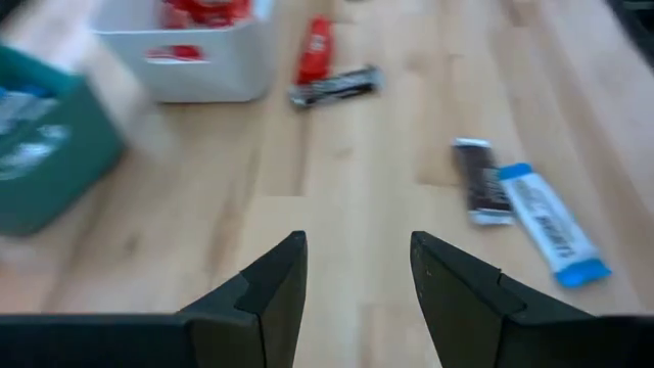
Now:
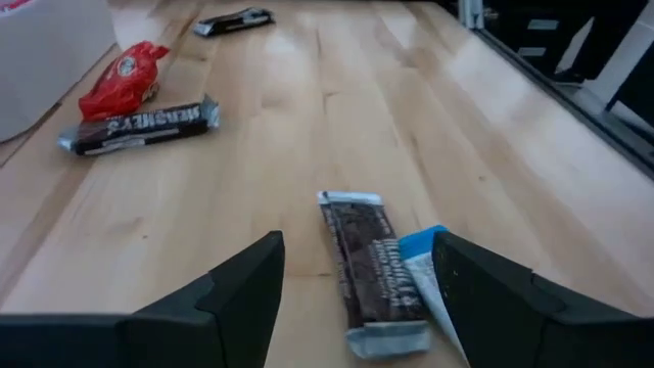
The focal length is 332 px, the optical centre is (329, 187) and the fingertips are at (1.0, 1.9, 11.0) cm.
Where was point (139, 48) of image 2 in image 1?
[320, 25]
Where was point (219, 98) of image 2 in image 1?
[376, 64]
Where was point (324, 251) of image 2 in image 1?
[453, 172]
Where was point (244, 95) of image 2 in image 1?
[390, 58]
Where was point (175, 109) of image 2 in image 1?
[351, 74]
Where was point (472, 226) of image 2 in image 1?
[545, 162]
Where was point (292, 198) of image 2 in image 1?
[434, 140]
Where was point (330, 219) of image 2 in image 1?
[459, 155]
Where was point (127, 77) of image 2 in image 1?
[319, 51]
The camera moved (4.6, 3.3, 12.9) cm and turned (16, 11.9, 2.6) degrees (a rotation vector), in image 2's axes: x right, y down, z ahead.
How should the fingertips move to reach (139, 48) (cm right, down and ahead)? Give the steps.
Same point in image 1: (320, 25)
Lens distortion: small
With the camera's turn undone = (320, 25) rotated by (-16, -11.9, -2.6) degrees = (248, 128)
Shift in x = 248 − 139 = 109 px
Pixels from centre = 248 − 329 = -81 px
Depth = (focal length × move right − pixels from centre × move ahead) ÷ shift = (332 × 4.6 − (-81) × 12.9) ÷ 109 = (1527.2 − (-1044.9)) ÷ 109 = 2572.1 ÷ 109 = 23.6 cm
Right of the camera ≈ -13.7 cm
Down from the camera ≈ -10.0 cm
From the fingertips = (right, down, depth) − fingertips = (-13.7, -10.0, 23.6) − (1.0, 1.9, 11.0) = (-14.7, -11.9, 12.6) cm
If I closed now, would that point be between the fingertips? no
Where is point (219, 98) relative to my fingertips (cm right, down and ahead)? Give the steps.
Same point in image 1: (376, 64)
Lens distortion: small
With the camera's turn undone = (376, 64) rotated by (-16, -11.9, -2.6) degrees = (302, 162)
Shift in x = 302 − 219 = 83 px
Pixels from centre = 302 − 329 = -27 px
Depth = (focal length × move right − pixels from centre × move ahead) ÷ shift = (332 × 4.6 − (-27) × 12.9) ÷ 83 = (1527.2 − (-348.3)) ÷ 83 = 1875.5 ÷ 83 = 22.6 cm
Right of the camera = (x − centre x) × depth ÷ focal length = (219 − 329) × 22.6 ÷ 332 = -7.5 cm
Down from the camera = (y − centre y) × depth ÷ focal length = (98 − 187) × 22.6 ÷ 332 = -6.1 cm
From the fingertips = (right, down, depth) − fingertips = (-7.5, -6.1, 22.6) − (1.0, 1.9, 11.0) = (-8.5, -8.0, 11.6) cm
If I closed now, would that point be between the fingertips? no
